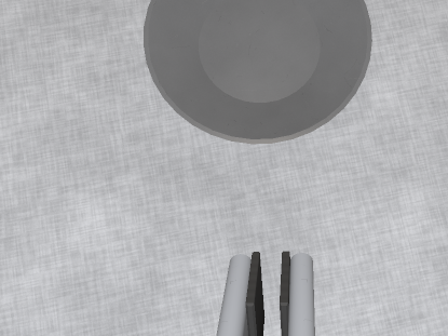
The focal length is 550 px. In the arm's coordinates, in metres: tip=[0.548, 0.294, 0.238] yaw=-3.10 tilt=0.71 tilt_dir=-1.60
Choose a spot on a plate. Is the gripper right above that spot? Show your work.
Plate: pixel (257, 38)
Going straight down, the gripper lands at: (274, 281)
Error right in the image ≈ -0.010 m
Error up in the image ≈ 0.160 m
Image right, in the arm's axes = (cos(yaw), sin(yaw)) = (cos(-3.10), sin(-3.10)) = (-0.999, -0.042)
Image up, in the arm's axes = (-sin(yaw), cos(yaw)) = (0.042, -0.999)
Move = error right × image right + error up × image up = -0.010 × (-0.999, -0.042) + 0.160 × (0.042, -0.999) = (0.017, -0.159) m
Target = tip + move = (0.548, 0.294) + (0.017, -0.159) = (0.565, 0.135) m
Length of the move = √(0.017² + (-0.159)²) = 0.160 m
Lined up (within 0.02 m)? 0.160 ≥ 0.02, so no
